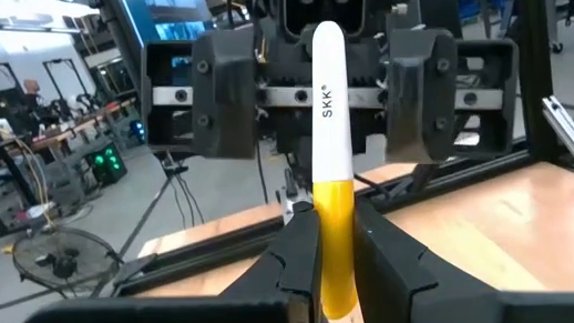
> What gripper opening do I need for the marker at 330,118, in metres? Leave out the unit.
0.011
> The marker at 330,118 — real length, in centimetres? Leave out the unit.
9.0
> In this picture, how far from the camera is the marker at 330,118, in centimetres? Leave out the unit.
10.6
